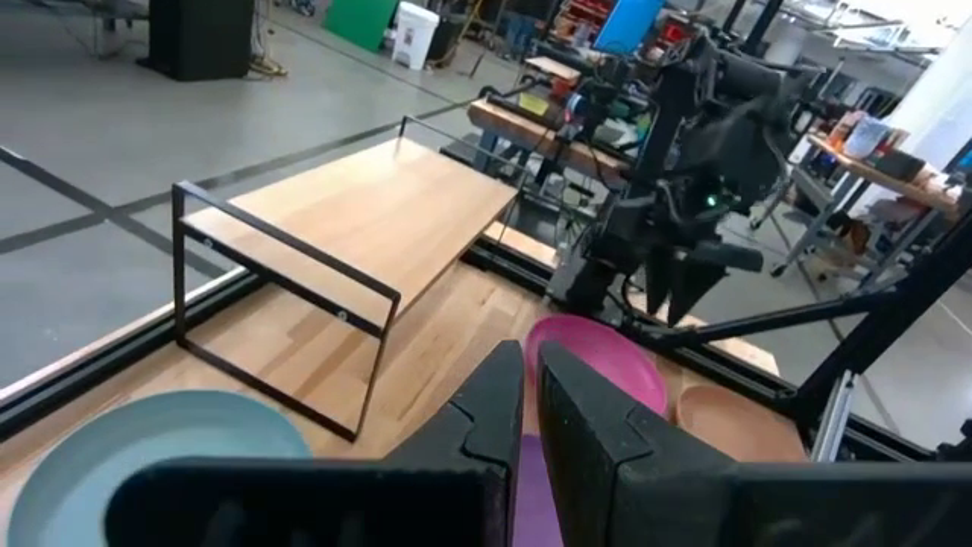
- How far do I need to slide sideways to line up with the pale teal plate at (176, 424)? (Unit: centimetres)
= left 27.2
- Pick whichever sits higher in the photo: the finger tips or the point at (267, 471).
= the finger tips
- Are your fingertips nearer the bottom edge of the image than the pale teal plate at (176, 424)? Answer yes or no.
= no
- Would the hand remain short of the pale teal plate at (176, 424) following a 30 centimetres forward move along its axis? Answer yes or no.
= no
